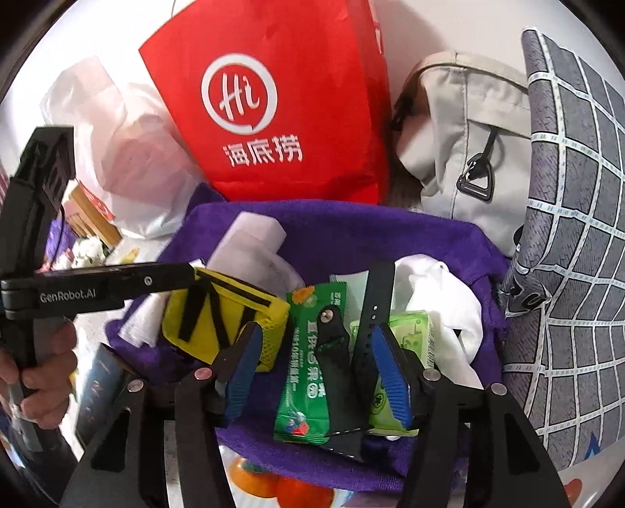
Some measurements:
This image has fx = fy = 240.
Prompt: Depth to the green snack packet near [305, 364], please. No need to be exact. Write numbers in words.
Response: fifteen centimetres

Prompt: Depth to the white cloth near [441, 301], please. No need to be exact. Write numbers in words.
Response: thirteen centimetres

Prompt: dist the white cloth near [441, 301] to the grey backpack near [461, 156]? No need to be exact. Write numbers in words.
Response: thirteen centimetres

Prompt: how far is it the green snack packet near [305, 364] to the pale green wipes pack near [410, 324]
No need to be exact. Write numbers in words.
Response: seven centimetres

